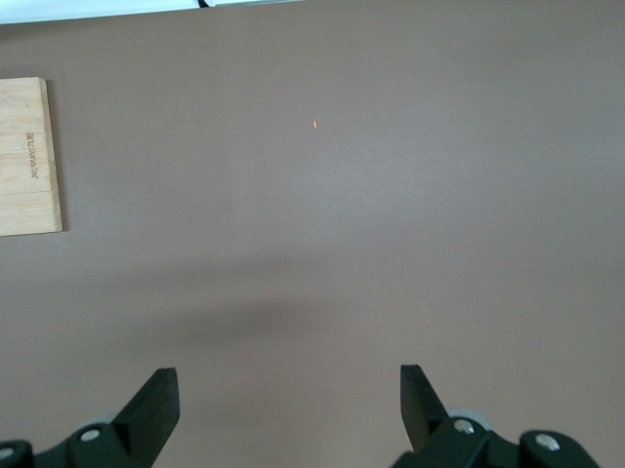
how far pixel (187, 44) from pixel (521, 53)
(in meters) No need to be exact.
Straight line: 0.52m.

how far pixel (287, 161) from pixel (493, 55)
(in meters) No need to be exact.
Straight line: 0.36m.

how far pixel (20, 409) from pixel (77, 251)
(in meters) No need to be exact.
Straight line: 0.28m.

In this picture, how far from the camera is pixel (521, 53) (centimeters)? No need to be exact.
58cm or so.

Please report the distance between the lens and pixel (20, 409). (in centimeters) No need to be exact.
Around 61cm.

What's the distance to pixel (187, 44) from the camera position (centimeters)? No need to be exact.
58cm from the camera.

